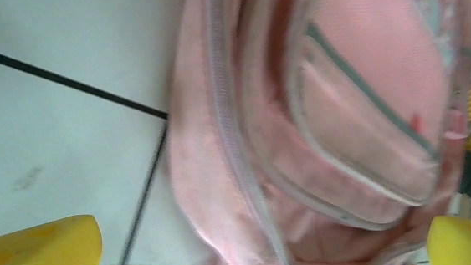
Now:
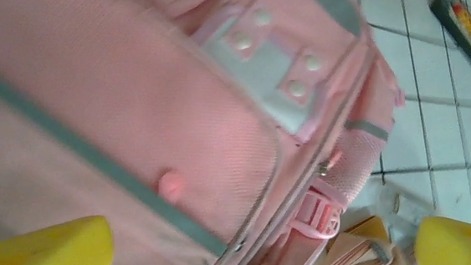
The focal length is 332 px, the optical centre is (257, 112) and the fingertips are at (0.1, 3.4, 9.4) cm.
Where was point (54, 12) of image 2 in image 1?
[368, 1]
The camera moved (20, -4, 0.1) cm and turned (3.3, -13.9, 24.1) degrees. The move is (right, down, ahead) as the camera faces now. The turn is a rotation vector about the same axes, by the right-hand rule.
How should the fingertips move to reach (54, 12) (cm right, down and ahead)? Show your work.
In image 1: (368, 1)
Lens distortion: small
Corrected for the turn = (368, 1) rotated by (-3.3, 13.9, -24.1) degrees = (402, -44)
Disparity in x = 402 - 54 = 348 px
Pixels from centre = 402 - 257 = 145 px
Depth = (focal length * move right - pixels from centre * move ahead) / disparity = (332 * 20 - 145 * 0.1) / 348 = (6640 - 14.5) / 348 = 6625.5 / 348 = 19.0 cm
Right of the camera = (x - centre x) * depth / focal length = (54 - 257) * 19.0 / 332 = -11.6 cm
Down from the camera = (y - centre y) * depth / focal length = (12 - 112) * 19.0 / 332 = -5.7 cm
Offset = (right, down, depth) - fingertips = (-11.6, -5.7, 19.0) - (0.1, 3.4, 9.4) = (-11.7, -9.1, 9.6) cm
Between the fingers? no
